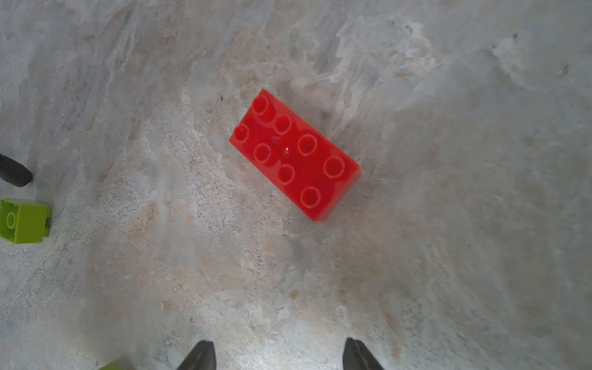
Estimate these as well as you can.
<question>Assess if pixel (546,90) is at a larger distance from the camera than pixel (230,368). Yes or no?</question>
<answer>no</answer>
<question>Which is closer to where the photo was taken from, pixel (342,188) or pixel (121,199)?</question>
<answer>pixel (342,188)</answer>
<question>Under 5 cm from the camera, pixel (566,82)? Yes or no?</question>
<answer>no</answer>
<question>how far away is pixel (321,52) from the camera in this shot</question>
<answer>14.7 cm</answer>
<question>Pixel (76,291) — depth?</question>
<answer>19.0 cm</answer>
